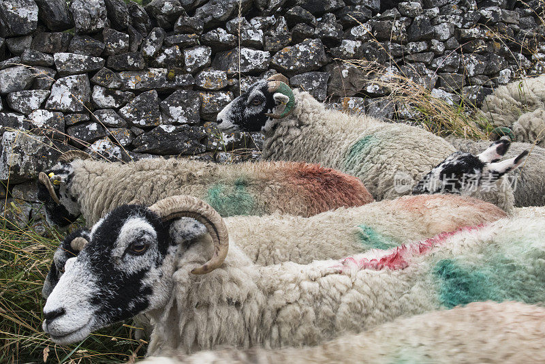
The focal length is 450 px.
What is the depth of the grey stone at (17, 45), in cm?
524.2
